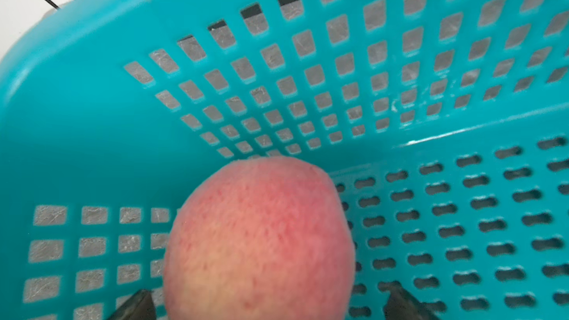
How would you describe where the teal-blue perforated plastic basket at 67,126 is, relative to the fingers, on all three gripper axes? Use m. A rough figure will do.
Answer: 0.07 m left, 0.06 m up, 0.02 m forward.
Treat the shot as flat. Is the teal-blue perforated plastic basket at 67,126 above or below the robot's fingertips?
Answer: Above.
